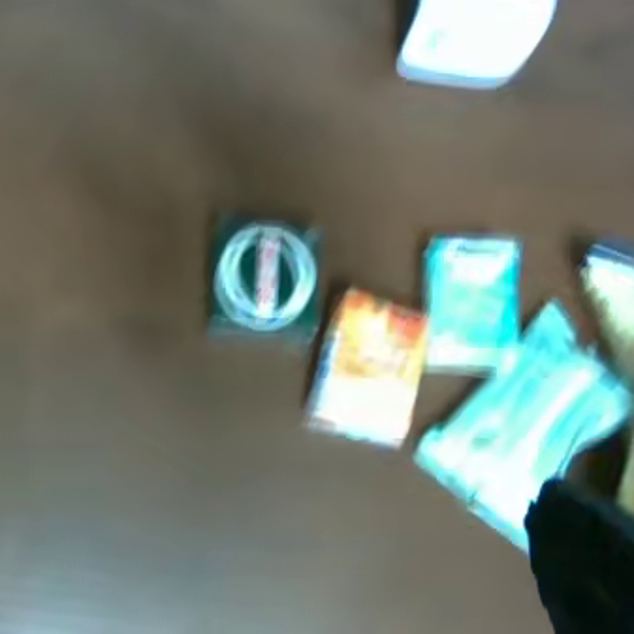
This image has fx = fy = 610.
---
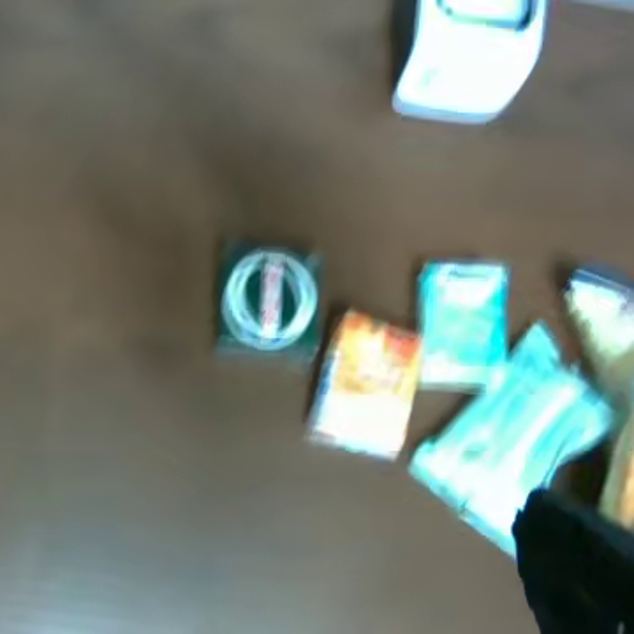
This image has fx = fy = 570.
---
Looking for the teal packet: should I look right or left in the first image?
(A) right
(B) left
A
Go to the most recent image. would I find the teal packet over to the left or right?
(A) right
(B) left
A
